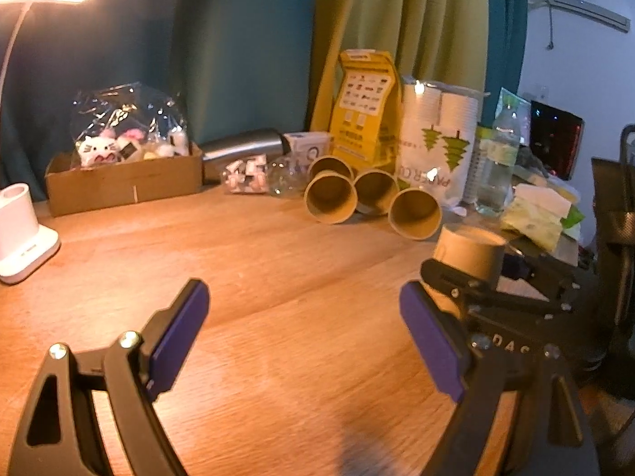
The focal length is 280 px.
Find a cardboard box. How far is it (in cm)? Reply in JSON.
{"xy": [124, 183], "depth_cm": 34.4}
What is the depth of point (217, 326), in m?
0.20
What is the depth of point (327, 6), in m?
0.47
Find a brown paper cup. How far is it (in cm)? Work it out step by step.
Pixel: (330, 197)
Edge pixels: (306, 188), (355, 207)
Span in pixels = √((355 - 306)² + (207 - 188)²) = 53 px
True span ≈ 7.2 cm
Distance = focal length × true span / span in pixels = 280 × 7.2 / 53 = 38.0 cm
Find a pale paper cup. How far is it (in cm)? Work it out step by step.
Pixel: (325, 162)
Edge pixels: (309, 168), (350, 167)
Span in pixels = √((350 - 309)² + (168 - 167)²) = 41 px
True span ≈ 6.7 cm
Distance = focal length × true span / span in pixels = 280 × 6.7 / 41 = 45.8 cm
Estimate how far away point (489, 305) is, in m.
0.12
